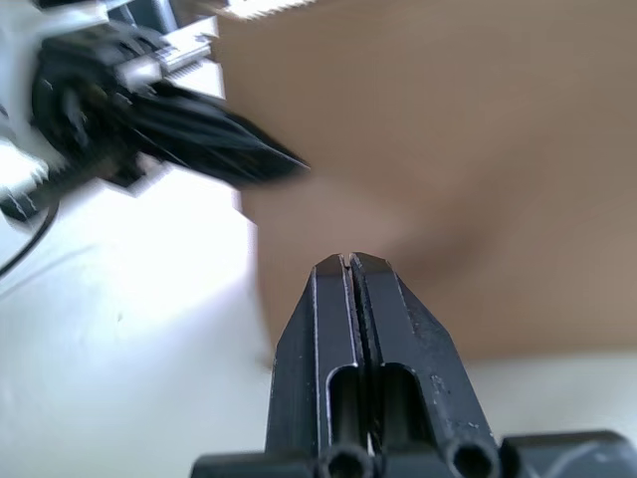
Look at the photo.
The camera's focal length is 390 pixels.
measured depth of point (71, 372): 21.7cm.
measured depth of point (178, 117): 14.9cm.
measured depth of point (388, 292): 7.2cm.
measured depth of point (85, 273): 26.6cm.
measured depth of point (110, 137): 15.4cm.
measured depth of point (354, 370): 6.1cm.
